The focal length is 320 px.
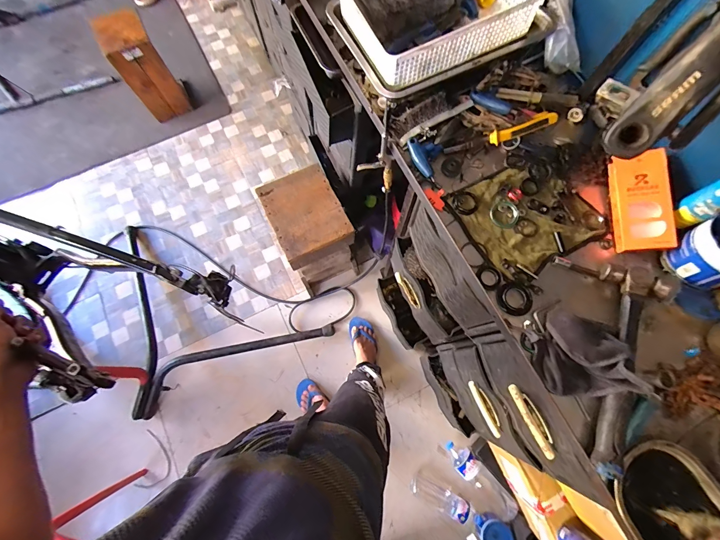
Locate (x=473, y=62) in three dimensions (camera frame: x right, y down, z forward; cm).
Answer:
(21.1, -38.5, 59.4)

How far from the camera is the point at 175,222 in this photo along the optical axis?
4.853 ft

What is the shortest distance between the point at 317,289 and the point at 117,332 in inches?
33.48

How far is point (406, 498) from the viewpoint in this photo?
117.9 cm

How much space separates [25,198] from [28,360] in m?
1.504

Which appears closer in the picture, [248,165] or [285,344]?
[285,344]

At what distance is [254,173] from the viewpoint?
1616 millimetres

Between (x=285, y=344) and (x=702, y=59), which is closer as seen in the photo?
(x=702, y=59)

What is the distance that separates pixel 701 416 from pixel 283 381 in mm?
1206

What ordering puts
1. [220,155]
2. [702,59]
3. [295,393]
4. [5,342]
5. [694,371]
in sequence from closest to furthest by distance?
1. [702,59]
2. [5,342]
3. [694,371]
4. [295,393]
5. [220,155]

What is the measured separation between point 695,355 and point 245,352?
4.234ft

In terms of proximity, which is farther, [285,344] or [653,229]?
[285,344]

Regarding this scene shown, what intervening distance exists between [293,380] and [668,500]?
3.697 ft

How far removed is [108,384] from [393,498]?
1.143m

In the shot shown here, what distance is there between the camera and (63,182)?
1.393m

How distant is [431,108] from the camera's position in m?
0.632

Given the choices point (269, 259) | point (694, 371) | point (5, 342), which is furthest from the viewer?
point (269, 259)

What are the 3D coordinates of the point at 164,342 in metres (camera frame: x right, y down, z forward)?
(-0.822, 0.303, 1.342)

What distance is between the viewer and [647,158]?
566 millimetres

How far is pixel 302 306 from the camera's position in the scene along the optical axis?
4.559 ft

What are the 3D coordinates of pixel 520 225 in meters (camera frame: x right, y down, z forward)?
(0.306, -0.084, 0.610)

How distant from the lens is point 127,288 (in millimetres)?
1363

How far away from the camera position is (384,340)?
53.88 inches
